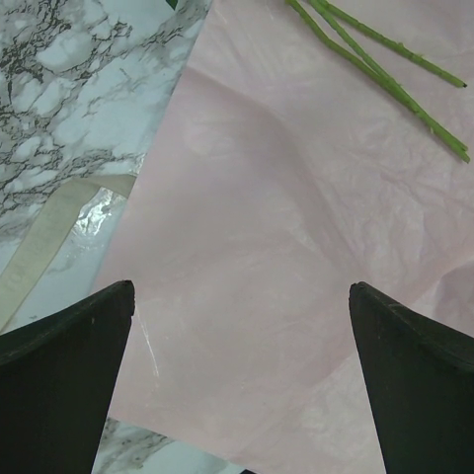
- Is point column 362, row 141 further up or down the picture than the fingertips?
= up
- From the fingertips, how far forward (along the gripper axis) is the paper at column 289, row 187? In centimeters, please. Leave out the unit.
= 15.2
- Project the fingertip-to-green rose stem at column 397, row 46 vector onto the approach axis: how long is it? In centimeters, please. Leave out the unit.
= 21.9
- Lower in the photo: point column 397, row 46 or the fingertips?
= the fingertips
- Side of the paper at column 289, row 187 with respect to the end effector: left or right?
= right
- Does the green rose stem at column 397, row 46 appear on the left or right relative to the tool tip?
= right
